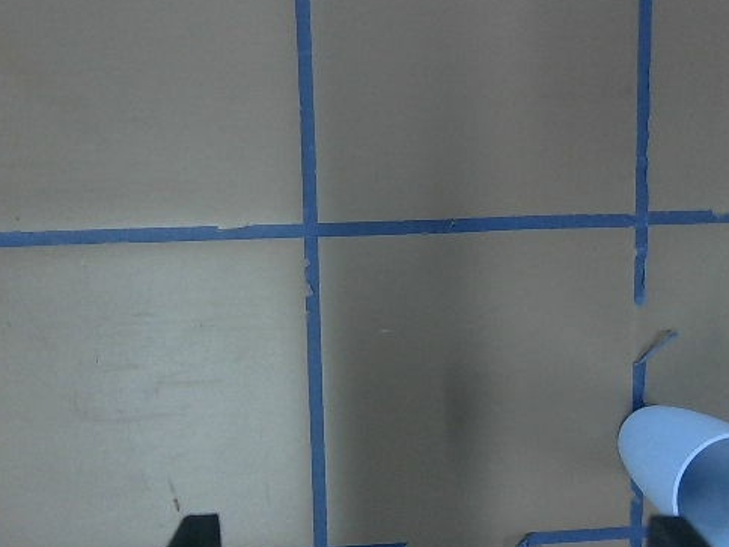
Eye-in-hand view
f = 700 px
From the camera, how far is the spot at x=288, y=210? 48.9 cm
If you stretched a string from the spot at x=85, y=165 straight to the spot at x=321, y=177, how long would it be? 16.0 cm
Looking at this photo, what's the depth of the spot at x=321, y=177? 48.8 cm
